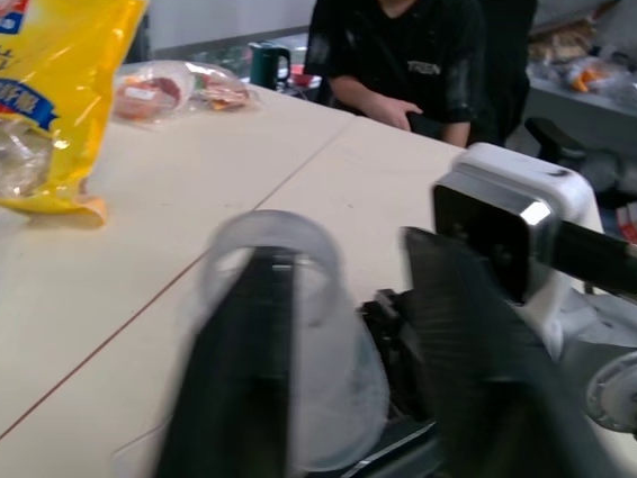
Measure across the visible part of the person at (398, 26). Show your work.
Actual size ≈ 41.8 cm
Edges: (315, 2), (484, 51)
Size in the image = sqrt((484 - 315)^2 + (51 - 2)^2) = 176 px
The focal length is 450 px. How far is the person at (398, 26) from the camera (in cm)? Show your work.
Depth = focal length * actual size / size in the image = 450 * 41.8 / 176 = 106.9 cm
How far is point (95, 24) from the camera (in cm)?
40.8
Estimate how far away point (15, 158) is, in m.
0.373
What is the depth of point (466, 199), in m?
0.147
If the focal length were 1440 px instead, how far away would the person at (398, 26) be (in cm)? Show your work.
Depth = focal length * actual size / size in the image = 1440 * 41.8 / 176 = 342.0 cm
